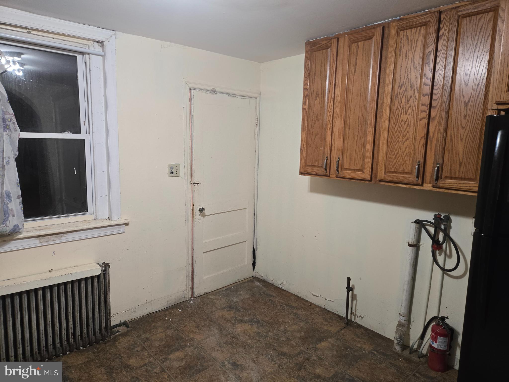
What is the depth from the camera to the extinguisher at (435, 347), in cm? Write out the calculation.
Opposite edges: (436, 315), (436, 371)
Real size across the line of sight ≈ 39.7 cm
Size in the image = 371 − 315 = 56 px
Focal length ≈ 340 px
Depth = focal length × real size ÷ size in the image = 340 × 39.7 ÷ 56 = 241.0 cm
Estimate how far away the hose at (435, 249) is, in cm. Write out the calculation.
Opposite edges: (426, 219), (452, 271)
Real size across the line of sight ≈ 40.5 cm
Size in the image = √((452 − 426)² + (271 − 219)²) = 58 px
Depth = focal length × real size ÷ size in the image = 340 × 40.5 ÷ 58 = 237.4 cm
